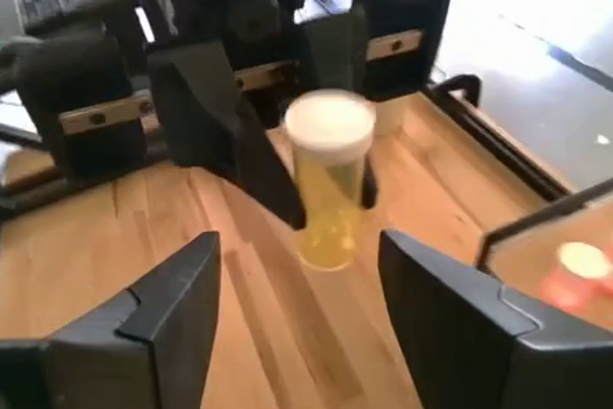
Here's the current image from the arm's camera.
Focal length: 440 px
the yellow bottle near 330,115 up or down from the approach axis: up
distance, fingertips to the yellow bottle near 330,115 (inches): 1.8
